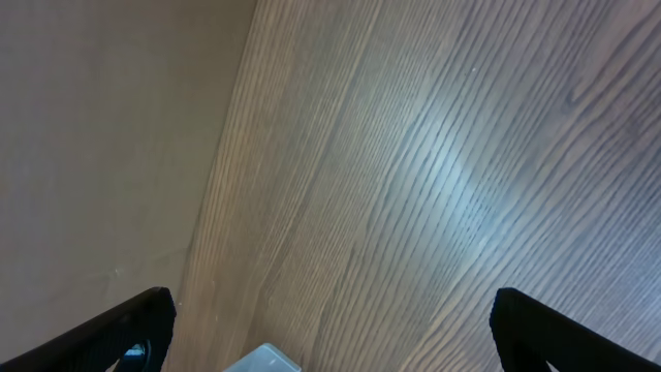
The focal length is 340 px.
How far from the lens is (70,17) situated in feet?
0.921

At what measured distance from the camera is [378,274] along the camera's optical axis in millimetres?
412

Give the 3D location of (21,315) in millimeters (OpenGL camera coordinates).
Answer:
(-341, -146, -370)

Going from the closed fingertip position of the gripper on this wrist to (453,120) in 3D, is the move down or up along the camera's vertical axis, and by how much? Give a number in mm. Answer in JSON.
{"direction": "up", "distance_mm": 101}

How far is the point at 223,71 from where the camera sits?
1.474 feet

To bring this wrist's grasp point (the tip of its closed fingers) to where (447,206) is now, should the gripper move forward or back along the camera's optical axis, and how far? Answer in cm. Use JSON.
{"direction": "forward", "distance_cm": 26.5}

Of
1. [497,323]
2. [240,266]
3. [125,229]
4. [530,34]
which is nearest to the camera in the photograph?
[497,323]

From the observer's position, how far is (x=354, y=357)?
44.7cm

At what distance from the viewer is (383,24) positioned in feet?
1.195

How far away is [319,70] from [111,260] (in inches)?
14.44

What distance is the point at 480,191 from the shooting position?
342 millimetres

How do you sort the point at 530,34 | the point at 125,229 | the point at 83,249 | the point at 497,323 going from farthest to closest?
the point at 125,229 → the point at 83,249 → the point at 530,34 → the point at 497,323

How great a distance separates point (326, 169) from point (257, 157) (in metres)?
0.112

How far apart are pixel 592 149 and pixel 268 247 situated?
15.61 inches

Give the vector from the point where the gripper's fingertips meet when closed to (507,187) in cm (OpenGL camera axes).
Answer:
(17.8, 3.2, -23.5)

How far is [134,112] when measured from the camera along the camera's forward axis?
369 mm

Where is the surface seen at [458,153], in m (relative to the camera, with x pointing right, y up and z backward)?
(0.135, 0.032, -0.347)

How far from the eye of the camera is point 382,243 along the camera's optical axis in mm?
403

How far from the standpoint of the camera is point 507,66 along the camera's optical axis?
0.315 metres

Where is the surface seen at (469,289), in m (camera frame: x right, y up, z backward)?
(0.154, -0.114, -0.362)

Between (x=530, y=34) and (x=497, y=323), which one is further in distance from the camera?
(x=530, y=34)

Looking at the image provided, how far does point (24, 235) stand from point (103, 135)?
4.85 inches

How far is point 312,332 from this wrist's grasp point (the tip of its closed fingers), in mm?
419

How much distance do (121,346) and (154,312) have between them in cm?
1.3

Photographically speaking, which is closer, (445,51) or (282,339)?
(445,51)

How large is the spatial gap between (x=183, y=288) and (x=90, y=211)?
271 millimetres
